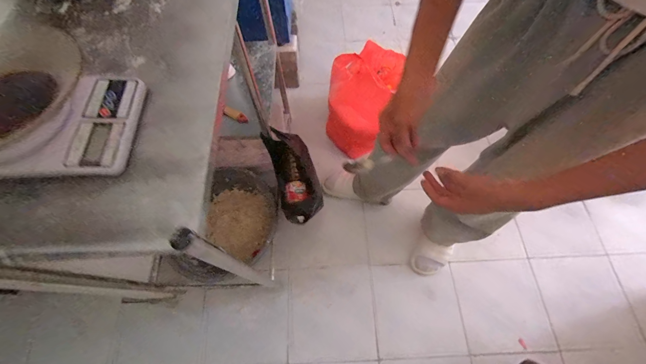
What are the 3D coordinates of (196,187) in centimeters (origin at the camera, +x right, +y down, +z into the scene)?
(-15.5, 0.7, 34.3)

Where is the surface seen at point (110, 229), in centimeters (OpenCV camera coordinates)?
(-24.0, 5.3, 31.8)

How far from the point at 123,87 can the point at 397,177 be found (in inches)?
32.92

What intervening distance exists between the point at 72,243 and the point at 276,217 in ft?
2.548

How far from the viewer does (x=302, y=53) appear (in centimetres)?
181.1

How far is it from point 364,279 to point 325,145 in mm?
819

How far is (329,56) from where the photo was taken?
1.909 meters

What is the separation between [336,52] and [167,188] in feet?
6.020

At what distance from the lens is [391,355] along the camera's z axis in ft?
3.130

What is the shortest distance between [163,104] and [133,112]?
0.041 m

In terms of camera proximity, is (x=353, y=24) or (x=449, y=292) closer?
(x=449, y=292)

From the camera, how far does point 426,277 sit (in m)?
1.058

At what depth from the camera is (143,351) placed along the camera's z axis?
3.128 ft

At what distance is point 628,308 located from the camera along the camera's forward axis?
1029mm

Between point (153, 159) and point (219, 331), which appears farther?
point (219, 331)

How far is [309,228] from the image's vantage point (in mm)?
1112

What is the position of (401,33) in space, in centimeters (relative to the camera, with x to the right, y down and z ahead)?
(45.1, -85.5, 161.7)

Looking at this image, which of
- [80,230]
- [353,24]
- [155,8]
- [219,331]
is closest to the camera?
[80,230]

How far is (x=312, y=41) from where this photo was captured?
182.0 cm

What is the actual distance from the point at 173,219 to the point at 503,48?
58.8 cm

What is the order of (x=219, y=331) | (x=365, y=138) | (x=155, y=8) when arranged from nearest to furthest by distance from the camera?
1. (x=155, y=8)
2. (x=219, y=331)
3. (x=365, y=138)

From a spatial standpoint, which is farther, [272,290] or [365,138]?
[365,138]

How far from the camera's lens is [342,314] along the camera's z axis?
1.023m
